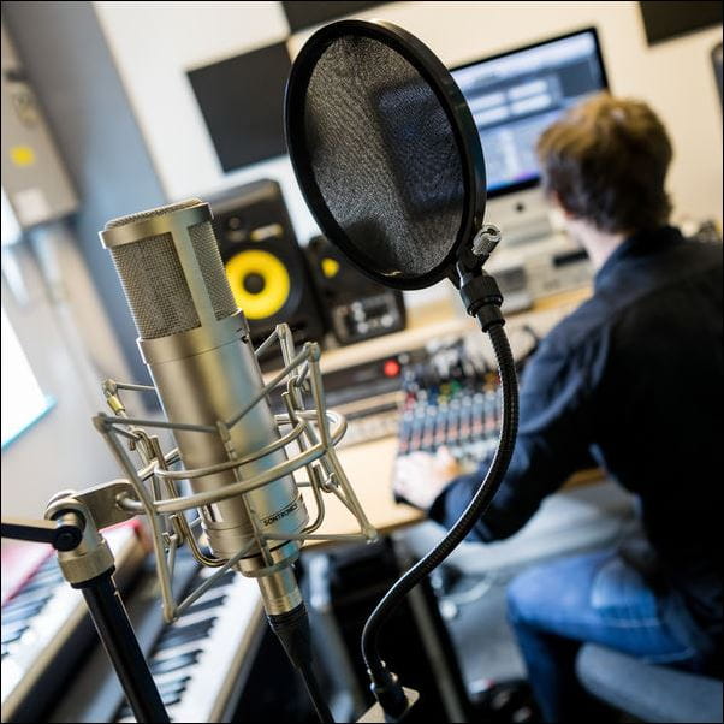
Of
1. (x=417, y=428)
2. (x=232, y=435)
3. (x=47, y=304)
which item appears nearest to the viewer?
(x=232, y=435)

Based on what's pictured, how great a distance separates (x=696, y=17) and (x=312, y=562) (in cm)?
171

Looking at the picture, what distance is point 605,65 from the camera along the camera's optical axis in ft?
7.33

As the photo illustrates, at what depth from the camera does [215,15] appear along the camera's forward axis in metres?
2.38

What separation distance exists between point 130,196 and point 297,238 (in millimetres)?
518

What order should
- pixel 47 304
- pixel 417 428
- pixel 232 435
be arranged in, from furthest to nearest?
pixel 47 304 → pixel 417 428 → pixel 232 435

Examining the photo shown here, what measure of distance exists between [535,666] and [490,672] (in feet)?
1.80

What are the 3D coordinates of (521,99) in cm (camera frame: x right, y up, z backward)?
(37, 61, -215)

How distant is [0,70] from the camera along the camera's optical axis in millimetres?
2221

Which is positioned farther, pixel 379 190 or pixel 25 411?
pixel 25 411

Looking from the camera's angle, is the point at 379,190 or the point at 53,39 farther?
the point at 53,39

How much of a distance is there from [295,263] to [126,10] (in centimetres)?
83

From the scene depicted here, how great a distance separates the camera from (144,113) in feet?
8.03

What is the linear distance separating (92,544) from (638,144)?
1268 mm

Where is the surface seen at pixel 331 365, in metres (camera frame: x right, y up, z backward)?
(-0.07, -0.01, -2.16)

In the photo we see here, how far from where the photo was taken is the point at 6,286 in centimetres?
208

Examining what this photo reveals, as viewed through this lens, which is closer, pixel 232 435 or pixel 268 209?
pixel 232 435

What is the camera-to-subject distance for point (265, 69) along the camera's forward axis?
7.80 feet

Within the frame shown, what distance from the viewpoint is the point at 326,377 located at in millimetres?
2154

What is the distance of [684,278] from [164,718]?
3.76ft

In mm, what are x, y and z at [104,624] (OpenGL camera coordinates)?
(-154, -156, -548)

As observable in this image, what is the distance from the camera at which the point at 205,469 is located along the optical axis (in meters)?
0.45

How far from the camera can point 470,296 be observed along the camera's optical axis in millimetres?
492
